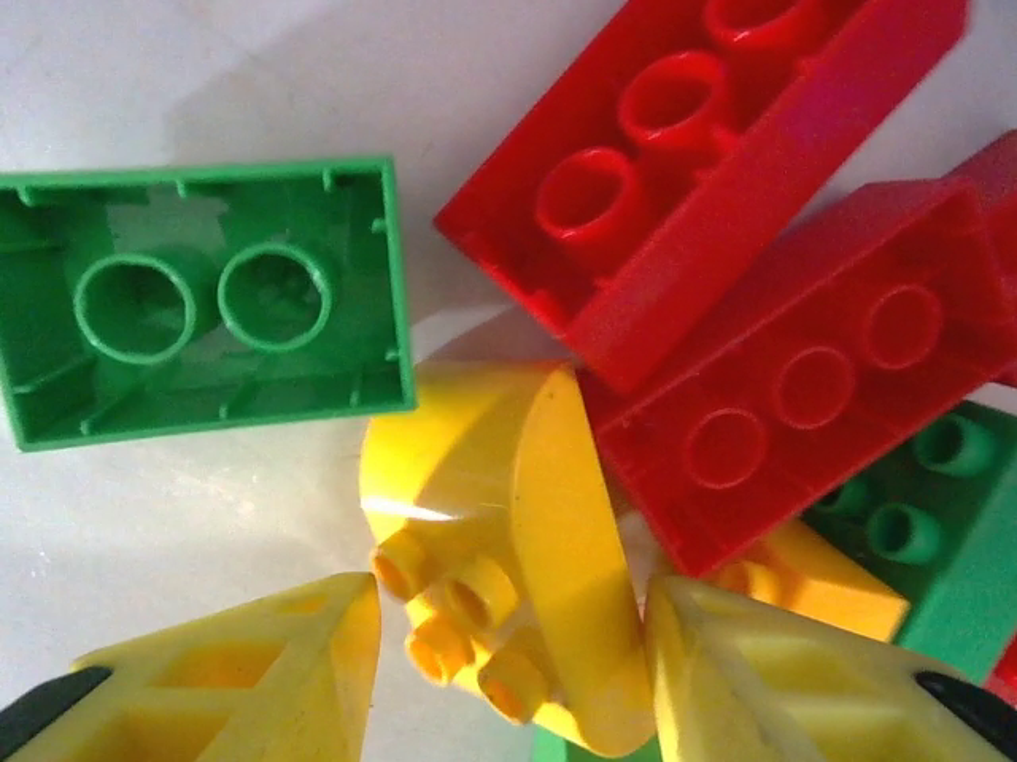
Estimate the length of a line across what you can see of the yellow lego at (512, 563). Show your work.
True size ≈ 3.1 cm
Opposite edges: (392, 593), (617, 537)
Apparent size = √((617 - 392)² + (593 - 537)²) = 232 px
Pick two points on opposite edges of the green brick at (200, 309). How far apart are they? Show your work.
True size ≈ 3.1 cm
Opposite edges: (188, 168), (212, 429)
Apparent size = √((212 - 188)² + (429 - 168)²) = 262 px
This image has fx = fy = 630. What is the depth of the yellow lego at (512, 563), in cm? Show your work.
Depth = focal length · true size / apparent size = 630 · 3.1 / 232 = 8.4 cm
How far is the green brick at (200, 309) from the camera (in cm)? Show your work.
Depth = focal length · true size / apparent size = 630 · 3.1 / 262 = 7.5 cm
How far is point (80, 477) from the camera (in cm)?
9.8
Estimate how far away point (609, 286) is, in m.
0.068
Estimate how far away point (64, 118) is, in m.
0.084
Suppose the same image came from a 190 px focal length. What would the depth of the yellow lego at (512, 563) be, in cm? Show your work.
Depth = focal length · true size / apparent size = 190 · 3.1 / 232 = 2.5 cm
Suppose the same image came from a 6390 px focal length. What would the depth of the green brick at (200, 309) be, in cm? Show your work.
Depth = focal length · true size / apparent size = 6390 · 3.1 / 262 = 75.6 cm
